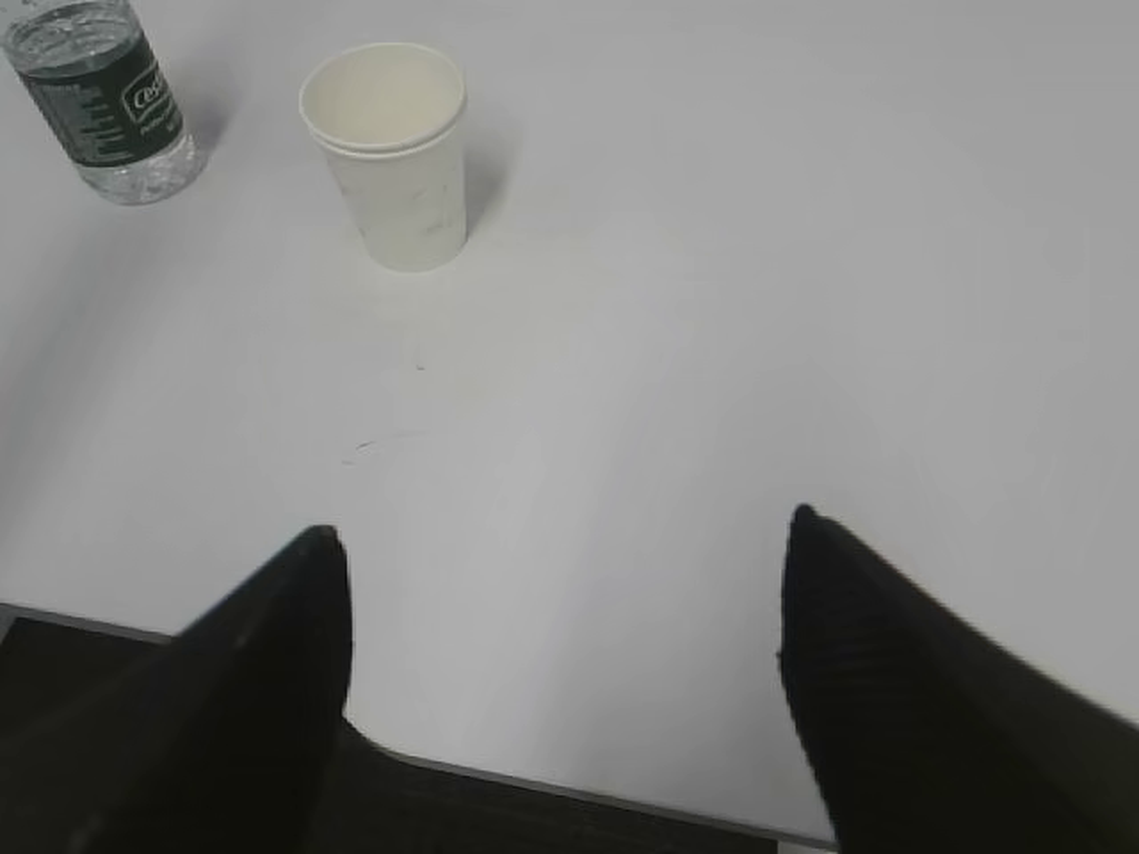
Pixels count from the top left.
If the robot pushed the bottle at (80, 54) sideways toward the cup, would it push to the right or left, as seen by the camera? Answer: right
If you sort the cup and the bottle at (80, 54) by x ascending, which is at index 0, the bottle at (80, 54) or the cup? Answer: the bottle
